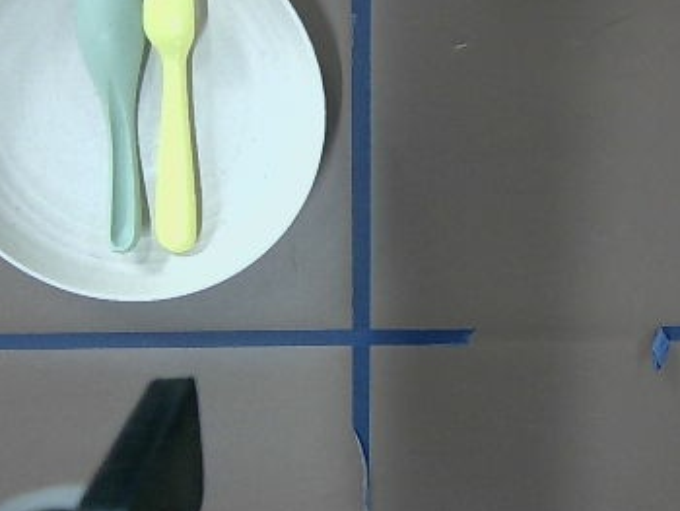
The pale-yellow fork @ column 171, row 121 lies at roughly 0.463 meters from the camera.
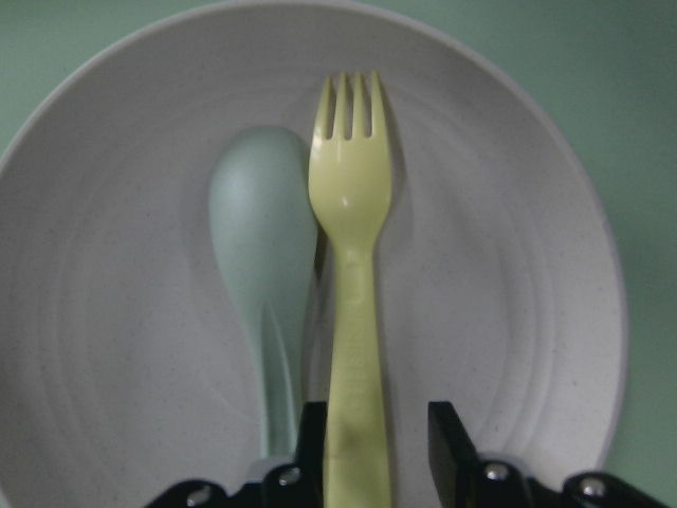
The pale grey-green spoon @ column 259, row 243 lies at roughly 0.152 meters from the camera.
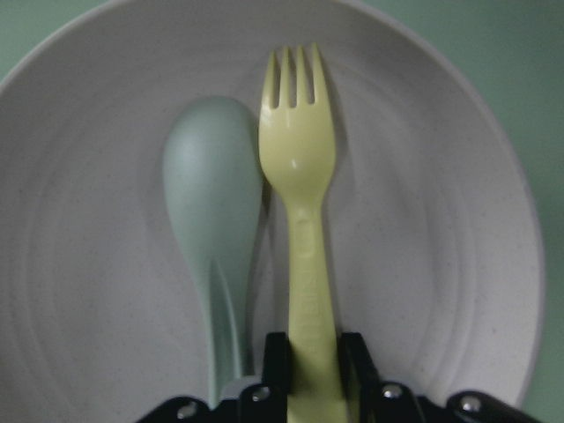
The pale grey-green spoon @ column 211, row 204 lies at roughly 0.138 meters from the camera.
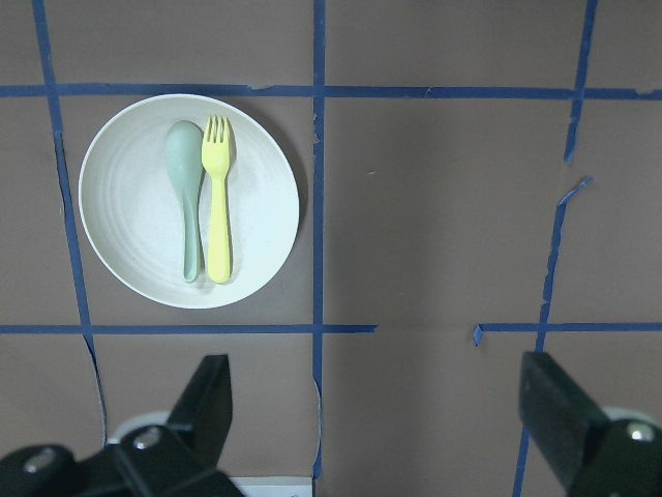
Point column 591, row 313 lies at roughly 0.514 meters from the camera.
